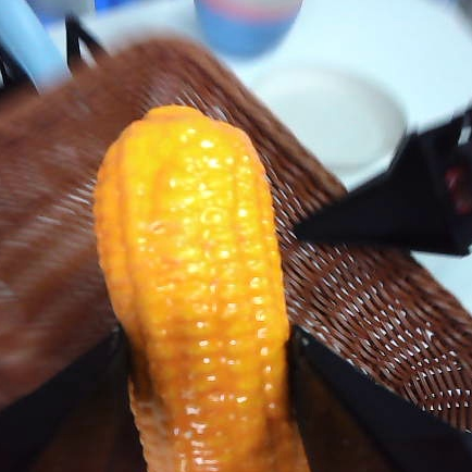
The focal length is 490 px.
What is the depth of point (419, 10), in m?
0.79
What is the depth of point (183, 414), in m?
0.12
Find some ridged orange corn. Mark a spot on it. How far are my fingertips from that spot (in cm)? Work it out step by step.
Where the fingertips would meet: pixel (209, 342), depth ≈ 13.3 cm
Ridged orange corn: pixel (187, 247), depth ≈ 11.1 cm
Forward = object depth - fingertip depth = 11.1 - 13.3 = -2.2 cm
Right of the fingertips ≈ -0.5 cm
Down from the fingertips ≈ -2.6 cm
Total distance = sqrt(forward^2 + right^2 + down^2) = sqrt((-2.2)^2 + (-0.5)^2 + (-2.6)^2) = 3.4 cm
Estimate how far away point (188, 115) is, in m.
0.12
